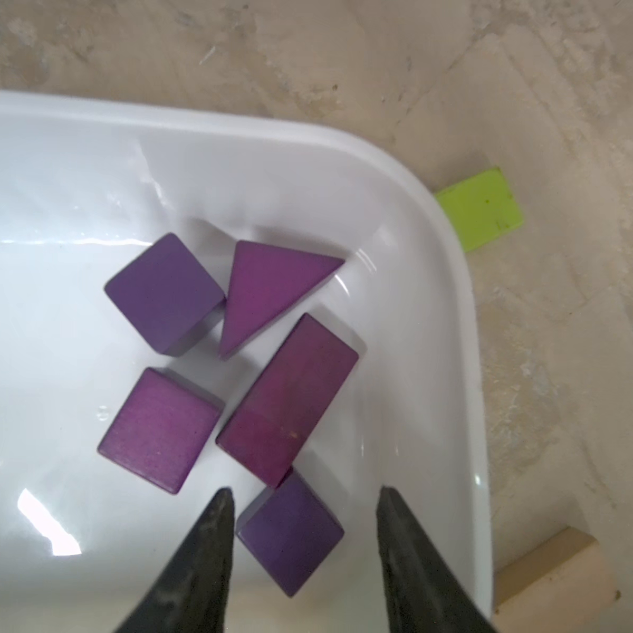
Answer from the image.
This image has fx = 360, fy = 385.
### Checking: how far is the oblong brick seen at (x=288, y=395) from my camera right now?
14.2 centimeters, roughly.

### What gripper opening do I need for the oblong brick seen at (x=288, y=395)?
I'd say 2.9 centimeters.

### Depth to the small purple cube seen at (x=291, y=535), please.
13.4 centimeters, roughly.

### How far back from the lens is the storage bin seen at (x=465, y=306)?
It's about 10.4 centimeters away.

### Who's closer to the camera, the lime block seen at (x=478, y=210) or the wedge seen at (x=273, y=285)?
The wedge is nearer.

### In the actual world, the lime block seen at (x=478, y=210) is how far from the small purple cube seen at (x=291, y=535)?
My estimate is 15.5 centimeters.

